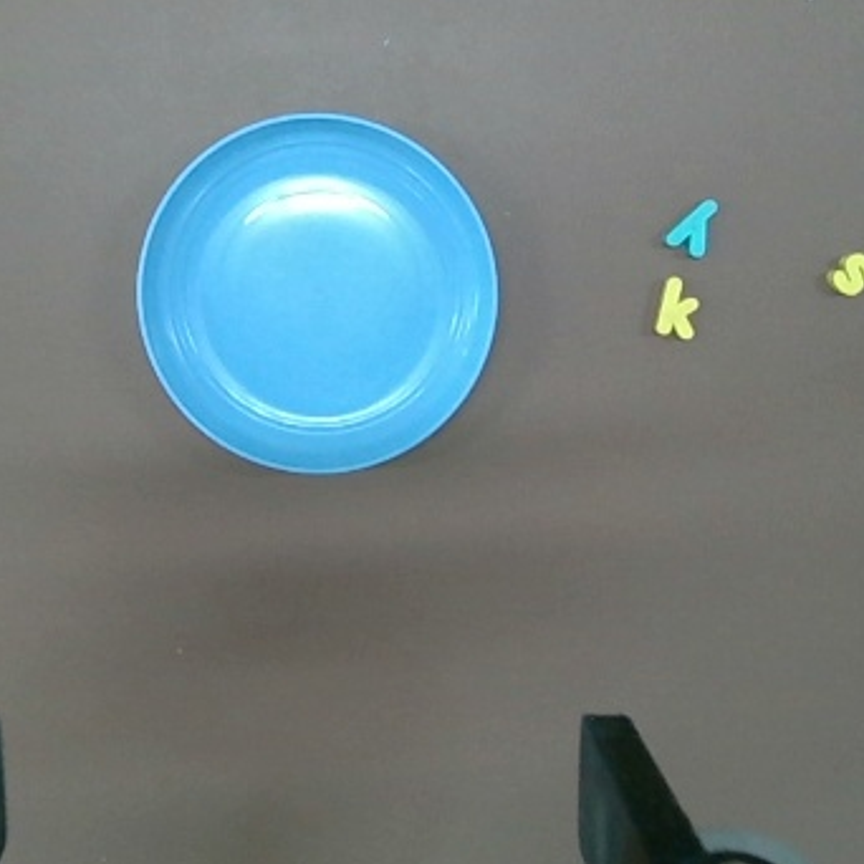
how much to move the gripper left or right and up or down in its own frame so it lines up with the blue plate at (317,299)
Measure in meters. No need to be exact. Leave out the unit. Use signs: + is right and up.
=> (-0.01, 0.07)
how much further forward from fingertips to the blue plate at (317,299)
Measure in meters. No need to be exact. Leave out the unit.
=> 0.40
